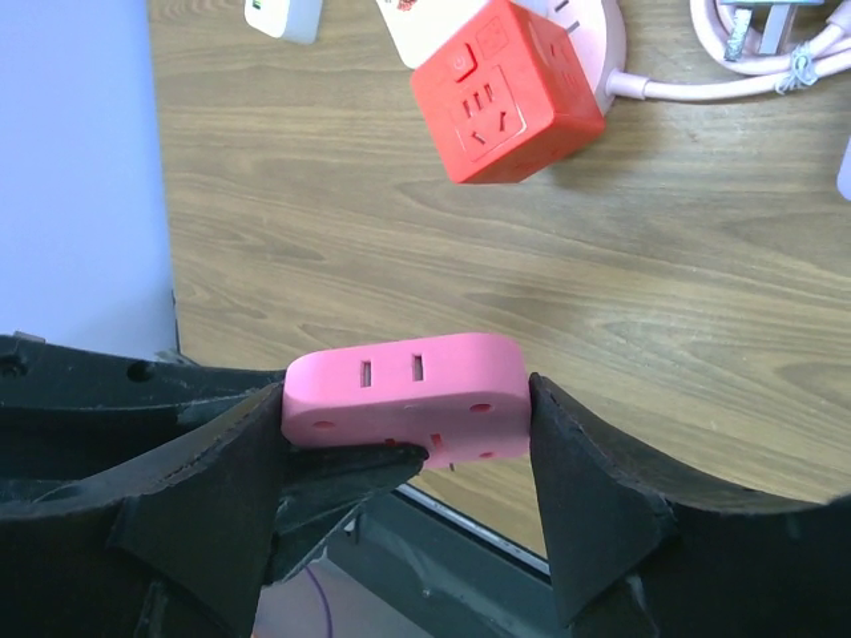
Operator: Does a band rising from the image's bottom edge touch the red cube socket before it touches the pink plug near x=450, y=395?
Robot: no
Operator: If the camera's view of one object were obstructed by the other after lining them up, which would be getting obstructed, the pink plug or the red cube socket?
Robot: the red cube socket
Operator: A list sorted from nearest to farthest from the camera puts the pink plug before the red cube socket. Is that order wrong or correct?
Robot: correct
